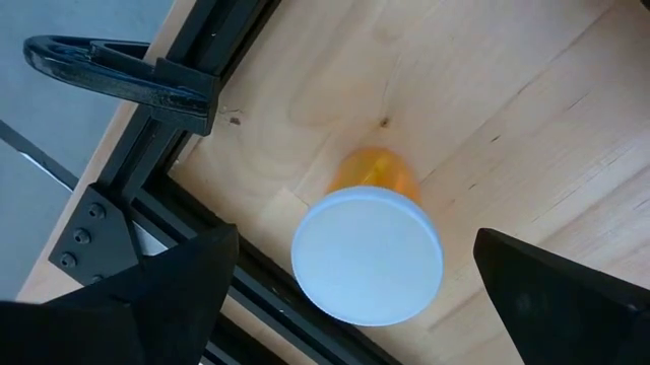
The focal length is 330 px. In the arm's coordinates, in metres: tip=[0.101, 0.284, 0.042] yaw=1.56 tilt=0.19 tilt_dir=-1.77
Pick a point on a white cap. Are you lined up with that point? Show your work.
White cap: pixel (368, 272)
Where the gripper would land: (358, 242)
Gap right in the image: about 0.005 m
Gap up in the image: about -0.002 m
Image right, in the arm's axes = (cos(yaw), sin(yaw)) = (cos(1.56), sin(1.56)) = (0.011, 1.000)
Image up, in the arm's axes = (-sin(yaw), cos(yaw)) = (-1.000, 0.011)
Move = gap right * image right + gap up * image up = 0.005 * (0.011, 1.000) + (-0.002) * (-1.000, 0.011) = (0.002, 0.005) m
New position = tip + move = (0.101, 0.284) + (0.002, 0.005) = (0.103, 0.289) m
Length of the move = sqrt(0.002^2 + 0.005^2) = 0.005 m
Lined up (within 0.02 m)? 0.005 < 0.02, so yes
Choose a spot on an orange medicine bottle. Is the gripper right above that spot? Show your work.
Orange medicine bottle: pixel (377, 174)
Where the gripper would land: (358, 242)
Gap right in the image: about 0.004 m
Gap up in the image: about 0.013 m
Image right, in the arm's axes = (cos(yaw), sin(yaw)) = (cos(1.56), sin(1.56)) = (0.011, 1.000)
Image up, in the arm's axes = (-sin(yaw), cos(yaw)) = (-1.000, 0.011)
Move = gap right * image right + gap up * image up = 0.004 * (0.011, 1.000) + 0.013 * (-1.000, 0.011) = (-0.013, 0.004) m
New position = tip + move = (0.101, 0.284) + (-0.013, 0.004) = (0.088, 0.288) m
Length of the move = sqrt((-0.013)^2 + 0.004^2) = 0.014 m
Lined up (within 0.02 m)? 0.014 < 0.02, so yes
